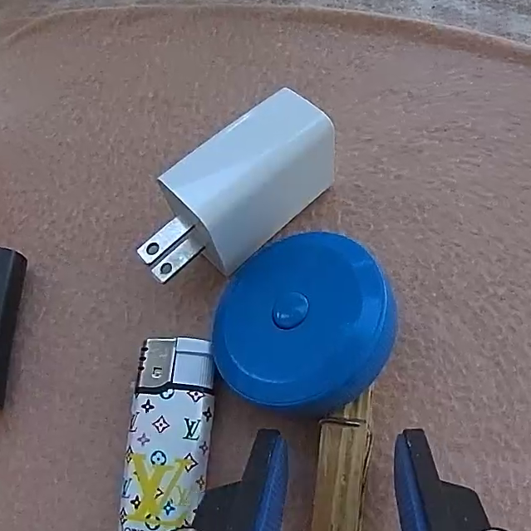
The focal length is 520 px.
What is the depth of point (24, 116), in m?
0.182
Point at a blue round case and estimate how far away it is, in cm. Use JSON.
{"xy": [302, 325], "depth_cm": 12.6}
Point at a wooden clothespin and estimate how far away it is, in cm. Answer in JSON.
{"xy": [338, 496], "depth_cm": 11.9}
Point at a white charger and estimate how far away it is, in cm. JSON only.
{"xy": [248, 179], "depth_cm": 12.7}
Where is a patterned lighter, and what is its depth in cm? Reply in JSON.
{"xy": [163, 449], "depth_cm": 12.5}
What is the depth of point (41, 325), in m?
0.149
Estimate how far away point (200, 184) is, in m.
0.125
